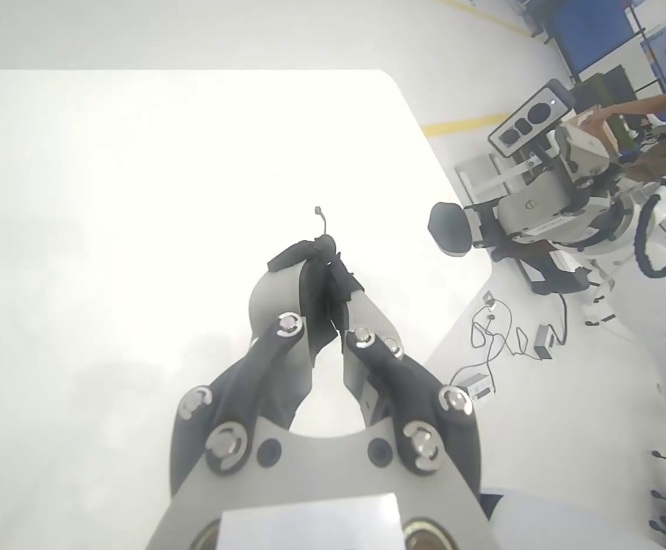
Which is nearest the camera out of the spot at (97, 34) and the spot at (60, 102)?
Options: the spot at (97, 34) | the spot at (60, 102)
the spot at (60, 102)
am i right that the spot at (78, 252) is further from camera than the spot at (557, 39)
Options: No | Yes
No
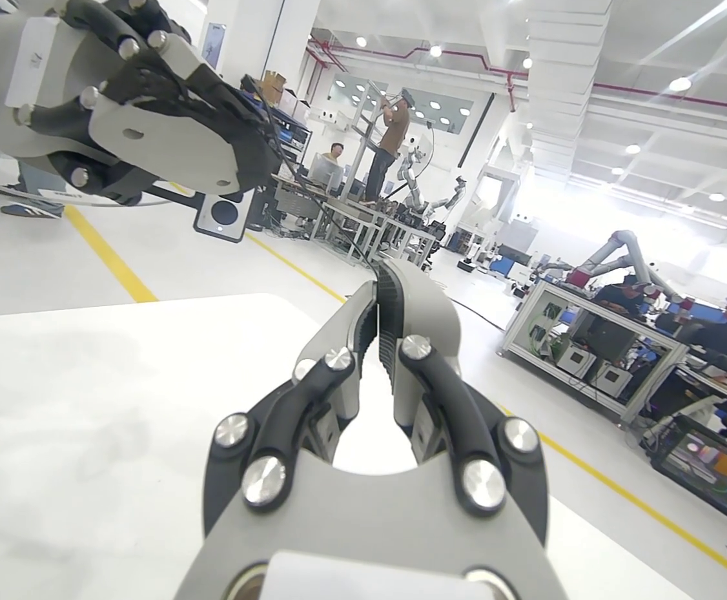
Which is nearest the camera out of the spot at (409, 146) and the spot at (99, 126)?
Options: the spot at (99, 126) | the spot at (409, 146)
the spot at (99, 126)
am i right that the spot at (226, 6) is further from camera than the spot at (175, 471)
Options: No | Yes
Yes
